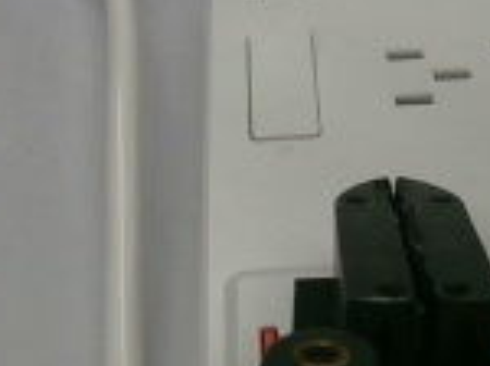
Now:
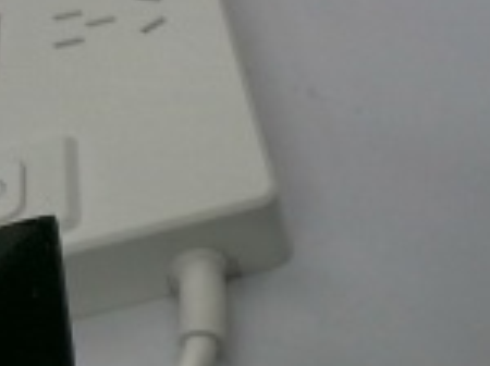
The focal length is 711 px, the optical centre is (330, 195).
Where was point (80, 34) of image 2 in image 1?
[427, 89]
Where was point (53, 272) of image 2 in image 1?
on the gripper
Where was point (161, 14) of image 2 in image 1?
out of view
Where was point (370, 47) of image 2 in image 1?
out of view
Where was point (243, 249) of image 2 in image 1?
out of view
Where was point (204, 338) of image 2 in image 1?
out of view
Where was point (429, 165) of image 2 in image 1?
out of view
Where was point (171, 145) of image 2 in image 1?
out of view
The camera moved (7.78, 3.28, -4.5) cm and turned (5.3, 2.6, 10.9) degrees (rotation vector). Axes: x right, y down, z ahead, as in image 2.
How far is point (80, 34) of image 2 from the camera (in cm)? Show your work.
Same point in image 1: (427, 89)
Lens distortion: small
Without the rotation = (427, 89) rotated by (-5.3, -2.6, -10.9) degrees = (378, 142)
Disparity in x = 378 - 80 = 298 px
Pixels from centre = 378 - 330 = 48 px
Depth = (focal length * move right - pixels from centre * move ahead) / disparity = (711 * 7.78 - 48 * (-4.5)) / 298 = (5531.58 - (-216)) / 298 = 5747.58 / 298 = 19.3 cm
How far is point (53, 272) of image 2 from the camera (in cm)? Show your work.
Same point in image 1: it moves with the camera, so can't triangulate
Depth: about 9.0 cm
